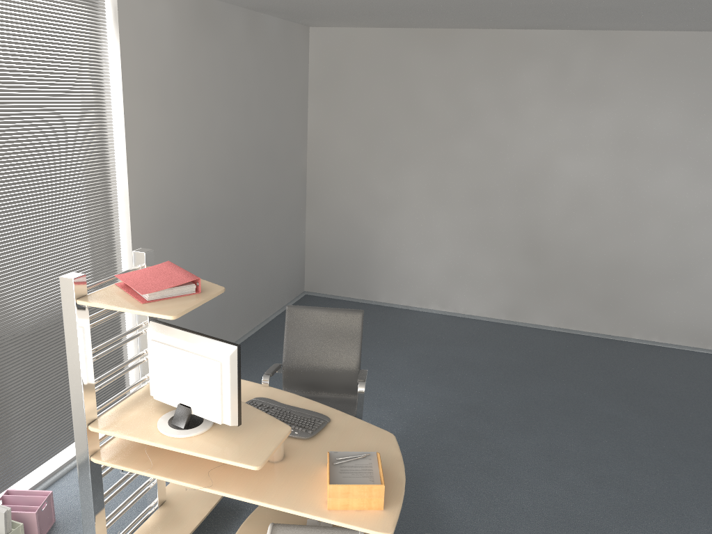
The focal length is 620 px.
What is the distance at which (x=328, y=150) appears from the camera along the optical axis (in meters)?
6.85

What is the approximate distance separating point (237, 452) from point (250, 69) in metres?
3.88

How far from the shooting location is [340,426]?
309cm

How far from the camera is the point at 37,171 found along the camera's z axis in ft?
11.3

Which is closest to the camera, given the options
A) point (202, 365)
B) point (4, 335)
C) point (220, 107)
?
point (202, 365)

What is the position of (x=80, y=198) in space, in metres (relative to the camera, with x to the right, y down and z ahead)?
(-1.69, -0.42, 3.78)

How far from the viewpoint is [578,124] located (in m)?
6.00

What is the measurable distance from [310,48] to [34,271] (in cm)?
415

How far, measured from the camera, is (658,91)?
5.71 metres

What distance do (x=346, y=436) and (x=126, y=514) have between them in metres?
1.46

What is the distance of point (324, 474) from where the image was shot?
106 inches

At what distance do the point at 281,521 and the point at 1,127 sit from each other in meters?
2.47

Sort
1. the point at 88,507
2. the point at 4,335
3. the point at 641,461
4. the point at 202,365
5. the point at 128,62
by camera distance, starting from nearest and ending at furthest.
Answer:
the point at 202,365 → the point at 88,507 → the point at 4,335 → the point at 128,62 → the point at 641,461

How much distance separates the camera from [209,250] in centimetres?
519

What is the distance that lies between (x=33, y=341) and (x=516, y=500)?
3.01m

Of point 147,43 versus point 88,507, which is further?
point 147,43

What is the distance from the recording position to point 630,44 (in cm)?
569

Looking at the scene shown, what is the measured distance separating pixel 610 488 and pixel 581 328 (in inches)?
109

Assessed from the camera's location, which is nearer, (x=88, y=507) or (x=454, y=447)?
(x=88, y=507)

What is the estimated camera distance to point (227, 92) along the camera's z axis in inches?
203

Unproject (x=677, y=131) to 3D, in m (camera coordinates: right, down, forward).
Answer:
(3.00, -1.26, 5.75)

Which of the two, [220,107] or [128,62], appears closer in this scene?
[128,62]

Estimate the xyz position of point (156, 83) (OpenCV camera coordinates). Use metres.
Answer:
(-1.37, -1.26, 4.24)
